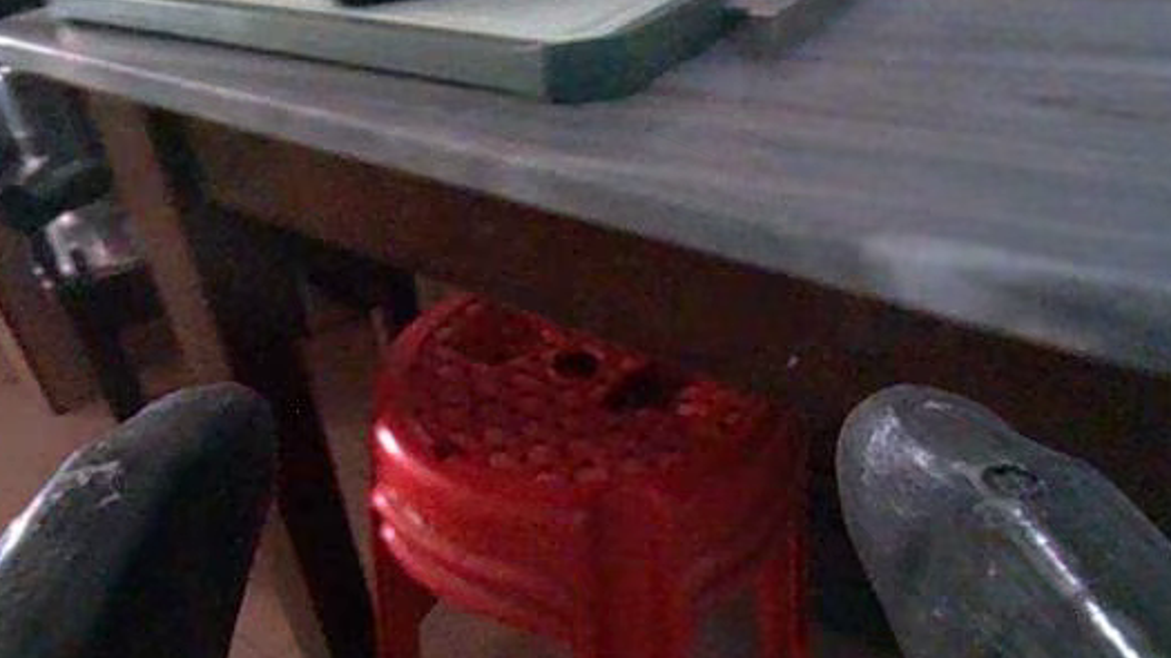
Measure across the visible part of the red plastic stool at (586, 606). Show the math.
Actual size ~ 35.7 cm
Endpoints: (381, 613), (802, 600)
Apparent size = sqrt((802 - 381)**2 + (613 - 600)**2) = 421 px
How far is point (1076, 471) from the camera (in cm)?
7.2
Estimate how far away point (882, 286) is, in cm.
24.0
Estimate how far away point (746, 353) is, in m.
0.32
